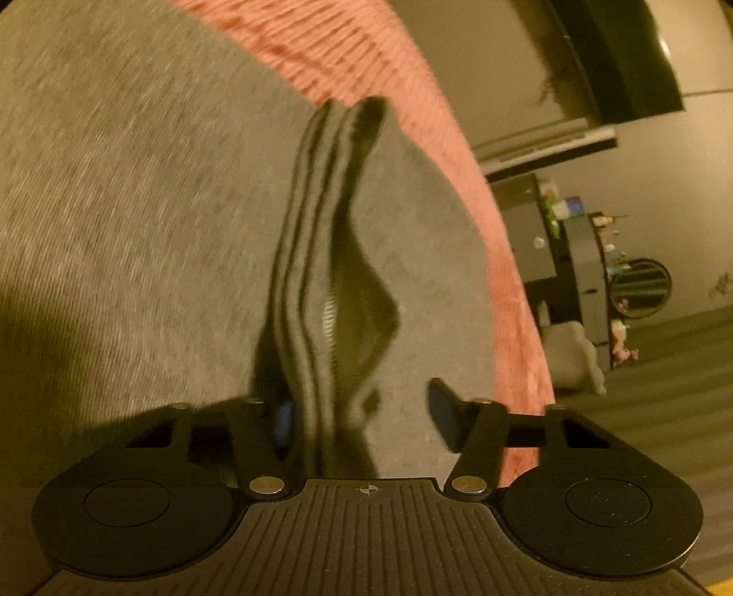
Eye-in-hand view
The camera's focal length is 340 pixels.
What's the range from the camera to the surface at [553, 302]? Close to 156.7cm.
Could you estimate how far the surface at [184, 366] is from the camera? It's roughly 9.8cm from the lens.
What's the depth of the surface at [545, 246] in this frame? 140.0cm.
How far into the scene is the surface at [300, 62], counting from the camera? Roughly 17.5cm from the viewpoint.
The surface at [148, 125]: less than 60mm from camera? no
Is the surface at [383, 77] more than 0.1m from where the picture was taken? yes
